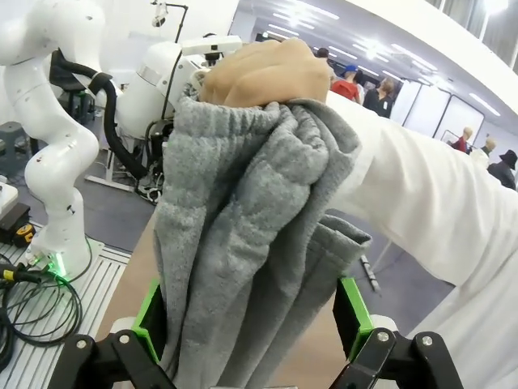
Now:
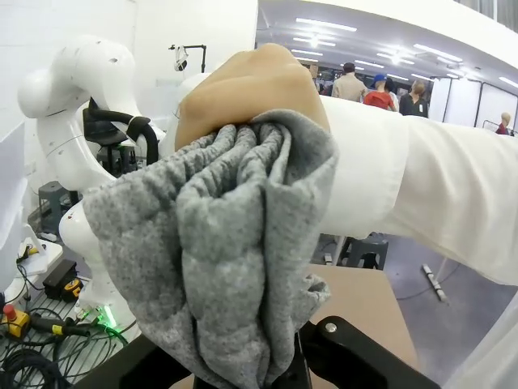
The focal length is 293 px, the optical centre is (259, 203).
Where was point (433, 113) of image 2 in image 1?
[396, 113]
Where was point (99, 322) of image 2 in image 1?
[50, 269]
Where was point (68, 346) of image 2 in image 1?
[16, 293]
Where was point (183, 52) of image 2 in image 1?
[164, 9]
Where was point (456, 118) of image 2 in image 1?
[418, 122]
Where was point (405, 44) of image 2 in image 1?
[383, 42]
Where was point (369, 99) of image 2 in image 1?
[336, 86]
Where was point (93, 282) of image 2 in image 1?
[47, 228]
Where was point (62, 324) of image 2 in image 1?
[14, 269]
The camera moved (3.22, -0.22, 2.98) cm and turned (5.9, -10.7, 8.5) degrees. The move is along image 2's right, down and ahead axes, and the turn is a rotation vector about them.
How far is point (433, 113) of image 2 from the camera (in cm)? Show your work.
Same point in image 1: (396, 113)
Lens distortion: too large to triangulate
Depth: about 521.0 cm
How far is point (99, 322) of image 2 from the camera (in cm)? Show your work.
Same point in image 1: (50, 269)
Lens distortion: too large to triangulate
Depth: about 68.7 cm
